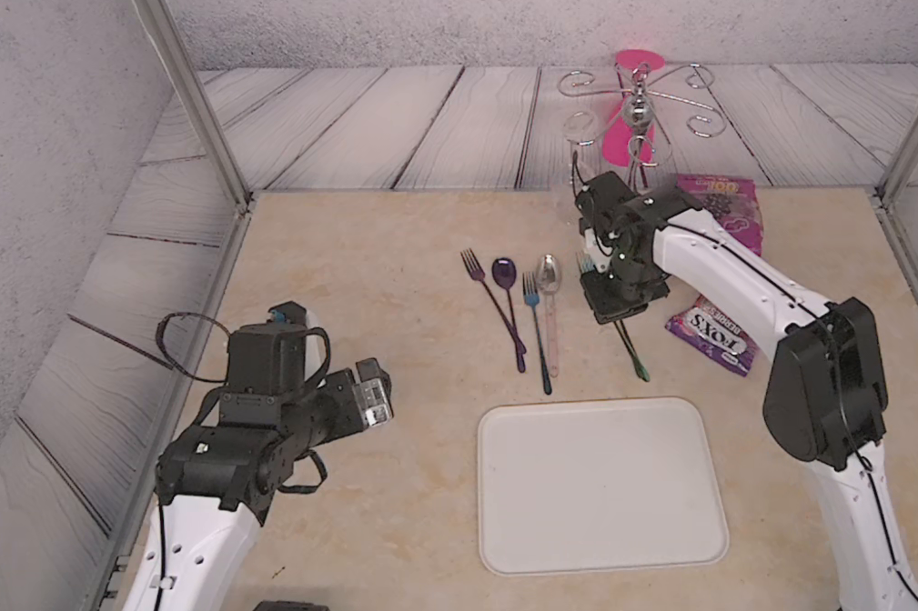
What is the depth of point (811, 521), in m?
0.859
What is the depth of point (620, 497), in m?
0.873
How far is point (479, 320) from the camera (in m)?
1.069
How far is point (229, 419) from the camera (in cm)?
57.0
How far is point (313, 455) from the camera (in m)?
0.669
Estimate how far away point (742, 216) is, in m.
1.114
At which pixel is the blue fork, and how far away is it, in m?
(530, 281), 1.100 m
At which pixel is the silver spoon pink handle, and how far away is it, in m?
(548, 274), 1.093 m
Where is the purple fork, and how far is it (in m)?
(470, 261), 1.129 m
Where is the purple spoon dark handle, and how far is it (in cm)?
(504, 270), 110.9 cm
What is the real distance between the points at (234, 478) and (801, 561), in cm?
67.1
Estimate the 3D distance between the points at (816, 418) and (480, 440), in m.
0.479
